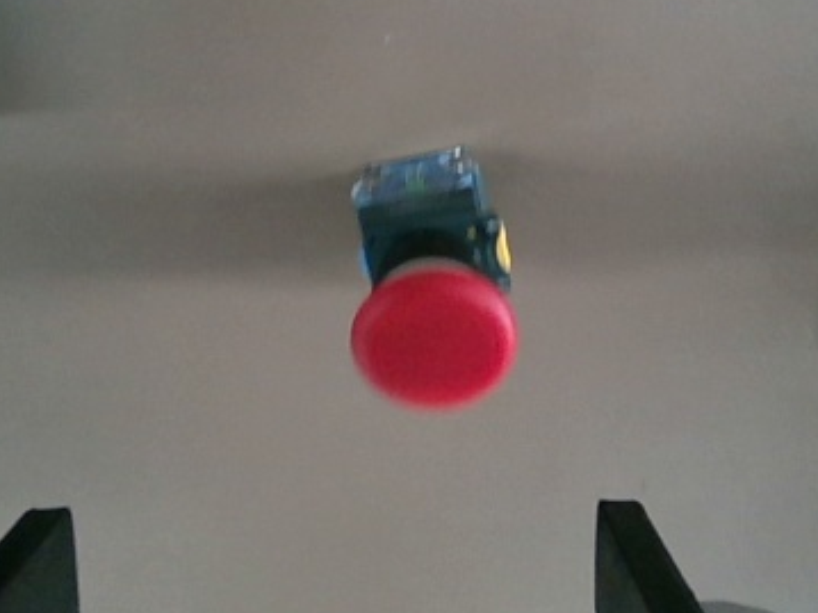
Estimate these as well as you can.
<question>Left or right of the gripper: the red button? Return JSON.</question>
<answer>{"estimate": "right"}</answer>
<question>What is the remaining forward travel for the fingers to reach the red button in centimetres? Return JSON.</question>
<answer>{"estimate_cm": 4.0}</answer>
